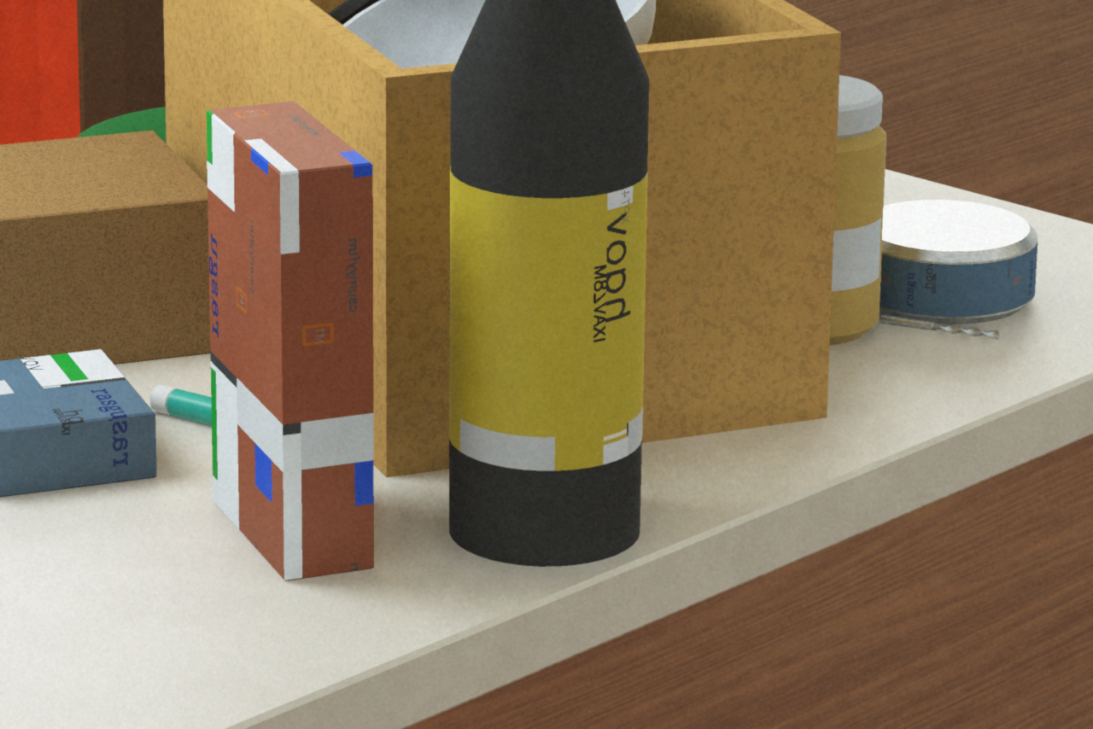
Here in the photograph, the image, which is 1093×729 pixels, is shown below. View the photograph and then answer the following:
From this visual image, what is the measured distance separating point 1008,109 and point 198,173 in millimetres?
3475

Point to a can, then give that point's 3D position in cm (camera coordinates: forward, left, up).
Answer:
(955, 262), at (187.2, -18.5, 4.6)

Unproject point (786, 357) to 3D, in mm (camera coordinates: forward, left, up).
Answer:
(1752, -101, 3)

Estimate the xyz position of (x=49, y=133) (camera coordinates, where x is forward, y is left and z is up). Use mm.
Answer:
(3031, 364, 169)

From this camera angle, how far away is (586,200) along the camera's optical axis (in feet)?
5.128

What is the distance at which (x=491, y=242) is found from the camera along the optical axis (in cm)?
157.3

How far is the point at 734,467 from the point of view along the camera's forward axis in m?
1.714

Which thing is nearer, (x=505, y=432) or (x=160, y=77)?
(x=505, y=432)

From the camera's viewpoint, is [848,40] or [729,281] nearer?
[729,281]

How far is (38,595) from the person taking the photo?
1578mm

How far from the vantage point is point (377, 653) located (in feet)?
5.022

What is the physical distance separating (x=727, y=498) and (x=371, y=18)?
0.293 meters

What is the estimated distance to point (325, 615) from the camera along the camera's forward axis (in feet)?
5.128

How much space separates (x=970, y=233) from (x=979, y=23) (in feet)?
12.536

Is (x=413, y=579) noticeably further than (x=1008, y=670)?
No

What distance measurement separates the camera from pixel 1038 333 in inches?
73.84

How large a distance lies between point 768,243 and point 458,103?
0.210 metres

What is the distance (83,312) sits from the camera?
5.932 feet
